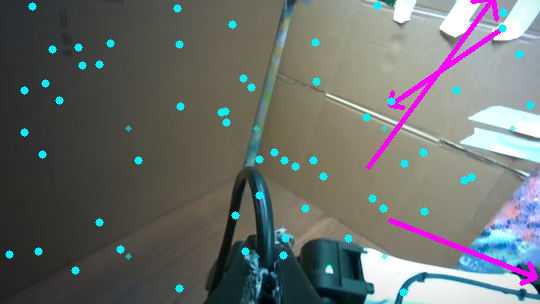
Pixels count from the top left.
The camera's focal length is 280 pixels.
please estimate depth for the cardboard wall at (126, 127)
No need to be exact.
0.65 metres

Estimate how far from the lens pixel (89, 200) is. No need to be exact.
0.66 metres

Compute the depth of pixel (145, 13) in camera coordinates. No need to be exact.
0.57 metres

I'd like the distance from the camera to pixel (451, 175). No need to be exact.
0.81 metres

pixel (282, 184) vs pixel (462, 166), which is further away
pixel (282, 184)

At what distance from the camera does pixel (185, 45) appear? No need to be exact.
0.68 metres

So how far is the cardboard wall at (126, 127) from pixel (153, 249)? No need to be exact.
0.36 metres

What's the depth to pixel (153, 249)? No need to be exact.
0.78 metres

